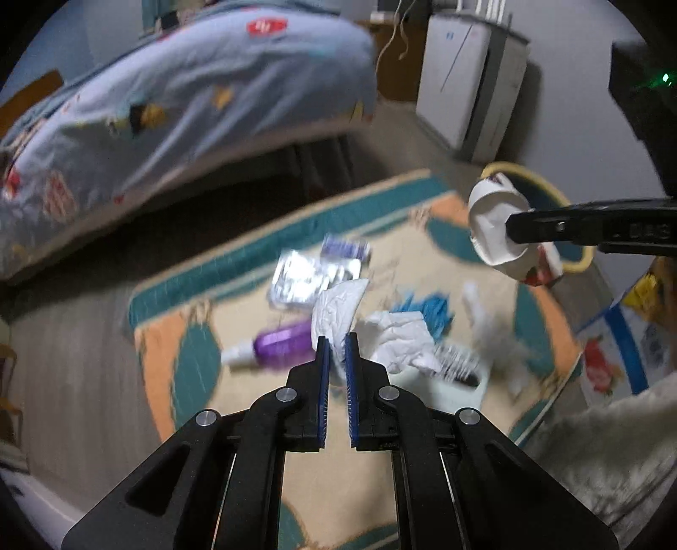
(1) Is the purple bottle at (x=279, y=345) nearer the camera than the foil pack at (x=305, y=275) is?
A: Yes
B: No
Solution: A
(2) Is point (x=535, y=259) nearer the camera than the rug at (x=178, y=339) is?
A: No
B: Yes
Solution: B
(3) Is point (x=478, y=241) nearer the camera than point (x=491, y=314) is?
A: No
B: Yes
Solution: B
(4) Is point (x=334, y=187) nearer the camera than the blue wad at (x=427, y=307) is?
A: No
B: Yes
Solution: A
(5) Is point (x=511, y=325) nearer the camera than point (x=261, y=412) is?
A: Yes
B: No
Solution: B
